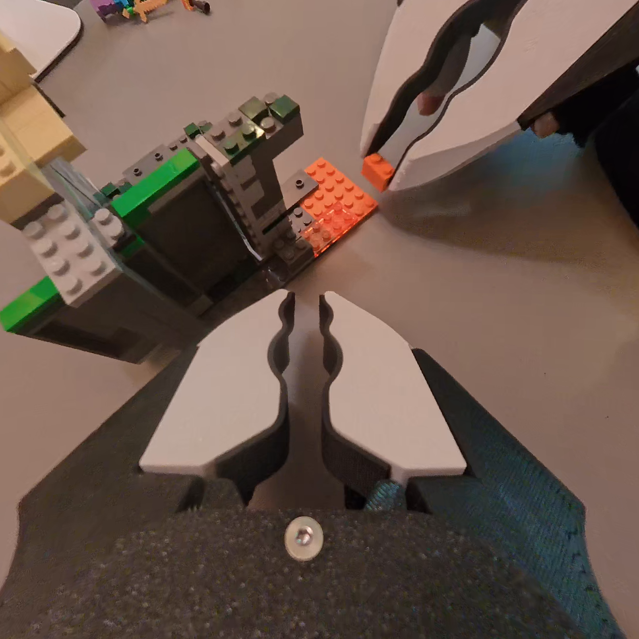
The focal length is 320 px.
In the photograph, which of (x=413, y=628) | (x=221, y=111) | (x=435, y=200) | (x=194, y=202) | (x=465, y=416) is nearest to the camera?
(x=413, y=628)

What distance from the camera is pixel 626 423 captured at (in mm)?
142

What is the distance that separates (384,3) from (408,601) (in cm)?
33.1

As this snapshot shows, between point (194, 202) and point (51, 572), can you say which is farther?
point (194, 202)

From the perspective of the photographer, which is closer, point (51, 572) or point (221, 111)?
point (51, 572)

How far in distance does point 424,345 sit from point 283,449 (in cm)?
10.5

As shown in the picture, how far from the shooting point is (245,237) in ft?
0.525

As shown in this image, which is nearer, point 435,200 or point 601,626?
point 601,626

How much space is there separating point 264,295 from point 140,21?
26.7 centimetres

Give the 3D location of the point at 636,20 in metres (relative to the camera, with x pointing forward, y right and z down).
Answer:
(0.097, 0.093, -0.088)

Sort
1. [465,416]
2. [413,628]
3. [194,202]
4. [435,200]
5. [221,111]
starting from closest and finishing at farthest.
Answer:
[413,628] → [465,416] → [194,202] → [435,200] → [221,111]

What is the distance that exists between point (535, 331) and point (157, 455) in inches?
6.55

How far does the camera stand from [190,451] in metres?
0.064

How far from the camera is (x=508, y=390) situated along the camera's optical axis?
15.0cm

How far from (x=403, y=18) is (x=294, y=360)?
15.2 centimetres

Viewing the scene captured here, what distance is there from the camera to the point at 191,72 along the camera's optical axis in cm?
22.9

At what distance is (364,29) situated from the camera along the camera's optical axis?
0.748ft

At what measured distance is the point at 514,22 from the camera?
111mm

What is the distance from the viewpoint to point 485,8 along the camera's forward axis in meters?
0.121

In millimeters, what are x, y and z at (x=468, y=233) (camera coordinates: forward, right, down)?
(175, 80, -46)

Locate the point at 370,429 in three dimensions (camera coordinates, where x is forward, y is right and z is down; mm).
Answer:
(71, 11, 24)

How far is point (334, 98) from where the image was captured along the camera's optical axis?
0.211 metres

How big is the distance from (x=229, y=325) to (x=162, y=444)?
0.044 m
